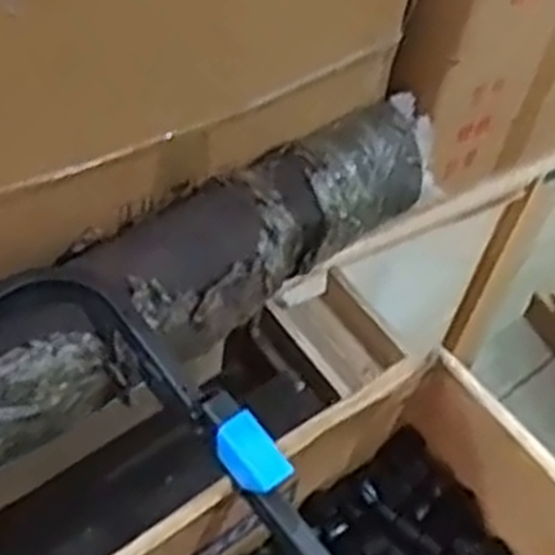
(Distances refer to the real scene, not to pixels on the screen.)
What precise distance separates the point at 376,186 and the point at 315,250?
0.10 m

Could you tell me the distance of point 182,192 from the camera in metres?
0.87

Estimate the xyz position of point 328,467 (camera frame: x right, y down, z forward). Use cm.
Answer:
(4.3, 16.0, 84.3)

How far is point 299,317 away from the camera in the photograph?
1080mm

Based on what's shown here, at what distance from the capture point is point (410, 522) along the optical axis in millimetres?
854

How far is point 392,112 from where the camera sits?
0.94m

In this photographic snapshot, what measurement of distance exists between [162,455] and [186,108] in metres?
0.36

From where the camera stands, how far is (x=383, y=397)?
792 millimetres

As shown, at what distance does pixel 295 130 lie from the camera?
898 millimetres

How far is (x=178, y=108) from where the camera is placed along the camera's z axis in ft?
2.47

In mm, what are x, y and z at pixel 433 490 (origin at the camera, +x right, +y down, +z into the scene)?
(134, 180, 858)

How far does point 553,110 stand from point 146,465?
63.0 cm

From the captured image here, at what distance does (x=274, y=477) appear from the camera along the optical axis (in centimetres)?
65.1

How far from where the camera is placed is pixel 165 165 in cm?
81.3

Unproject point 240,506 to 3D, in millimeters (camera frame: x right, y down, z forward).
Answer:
(-31, 176, 764)

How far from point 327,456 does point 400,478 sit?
11.3 centimetres

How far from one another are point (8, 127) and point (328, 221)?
328 millimetres

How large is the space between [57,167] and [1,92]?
93 mm
